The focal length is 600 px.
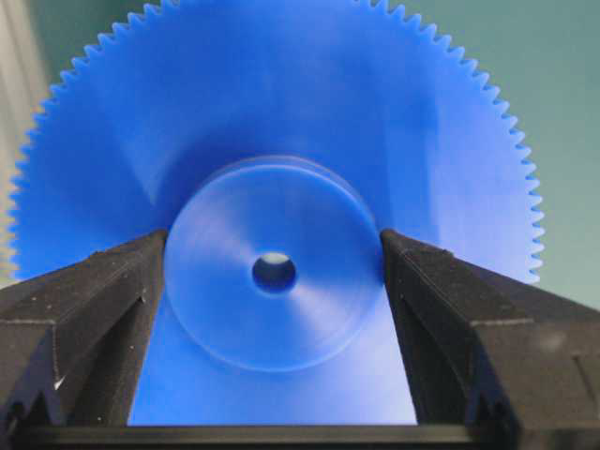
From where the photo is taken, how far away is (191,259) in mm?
161

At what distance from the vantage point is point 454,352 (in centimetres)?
10.4

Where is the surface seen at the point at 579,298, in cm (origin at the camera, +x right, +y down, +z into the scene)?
(13.4, 3.6, 27.4)

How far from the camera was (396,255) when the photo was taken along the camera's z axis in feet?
0.461

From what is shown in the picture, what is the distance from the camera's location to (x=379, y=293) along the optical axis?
16.4 cm

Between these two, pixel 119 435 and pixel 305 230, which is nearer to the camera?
pixel 119 435

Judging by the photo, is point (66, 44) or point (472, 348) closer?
point (472, 348)

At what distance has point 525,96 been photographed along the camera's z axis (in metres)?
0.256

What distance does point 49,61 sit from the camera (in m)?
0.251

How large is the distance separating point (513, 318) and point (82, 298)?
2.99 inches

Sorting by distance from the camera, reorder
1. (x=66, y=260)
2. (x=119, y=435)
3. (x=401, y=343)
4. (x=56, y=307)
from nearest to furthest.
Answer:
(x=119, y=435), (x=56, y=307), (x=401, y=343), (x=66, y=260)

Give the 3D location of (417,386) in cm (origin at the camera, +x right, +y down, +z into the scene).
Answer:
(2.8, 3.6, 13.1)

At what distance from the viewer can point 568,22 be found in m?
0.249

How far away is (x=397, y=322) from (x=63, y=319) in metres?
0.078

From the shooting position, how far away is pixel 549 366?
0.087 metres

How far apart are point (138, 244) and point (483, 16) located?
181mm
